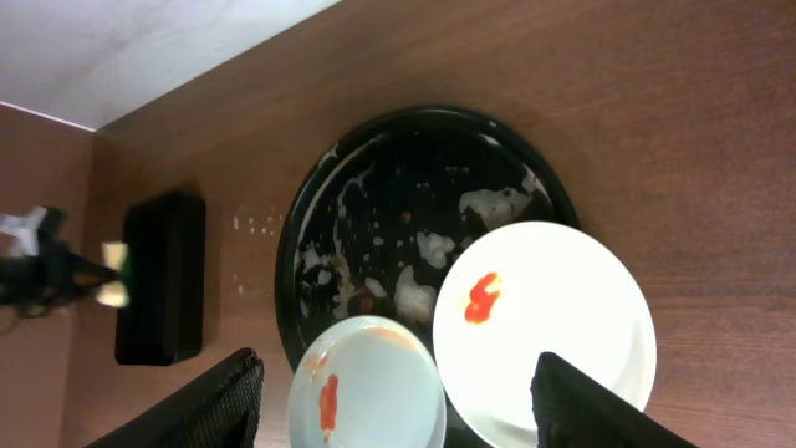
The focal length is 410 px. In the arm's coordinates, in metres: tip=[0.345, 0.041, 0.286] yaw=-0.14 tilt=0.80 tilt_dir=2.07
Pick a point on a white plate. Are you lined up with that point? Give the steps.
White plate: at (570, 310)
Going straight down, the gripper lands at: (575, 321)
Offset right in the image ≈ -0.004 m
Offset up in the image ≈ 0.008 m
Image right, in the arm's axes = (cos(yaw), sin(yaw)) = (cos(-0.14), sin(-0.14)) = (0.990, -0.140)
Image up, in the arm's axes = (-sin(yaw), cos(yaw)) = (0.140, 0.990)
Move = offset right · image right + offset up · image up = -0.004 · (0.990, -0.140) + 0.008 · (0.140, 0.990) = (-0.003, 0.008) m
Goal = tip + move = (0.345, 0.041) + (-0.003, 0.008) = (0.342, 0.049) m
Distance to move = √((-0.003)² + 0.008²) = 0.009 m
Lined up (within 0.02 m)? 0.009 < 0.02, so yes
